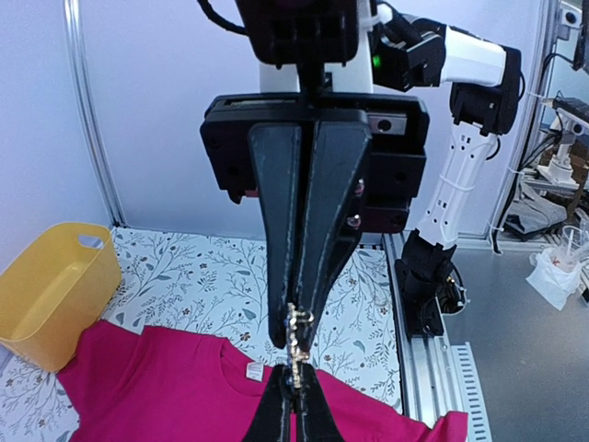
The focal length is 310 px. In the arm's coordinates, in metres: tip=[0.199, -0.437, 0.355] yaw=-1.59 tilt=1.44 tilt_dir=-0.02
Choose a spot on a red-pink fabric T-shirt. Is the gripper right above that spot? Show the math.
Red-pink fabric T-shirt: at (164, 384)
Spot straight below the gripper: (293, 375)
Offset right in the picture ≈ -0.193 m
Offset up in the picture ≈ 0.153 m (as if seen from straight overhead; perspective puts the point's pixel below the landing spot)
Picture right, in the arm's axes = (cos(yaw), sin(yaw)) = (cos(-1.59), sin(-1.59)) = (-0.019, -1.000)
Picture up, in the arm's axes = (-sin(yaw), cos(yaw)) = (1.000, -0.019)
Move = offset right × picture right + offset up × picture up = -0.193 × (-0.019, -1.000) + 0.153 × (1.000, -0.019) = (0.157, 0.190) m
Goal = tip + move = (0.199, -0.437) + (0.157, 0.190) = (0.356, -0.247) m
Length of the move = √(0.157² + 0.190²) = 0.246 m
Lined up (within 0.02 m)? 0.246 ≥ 0.02, so no
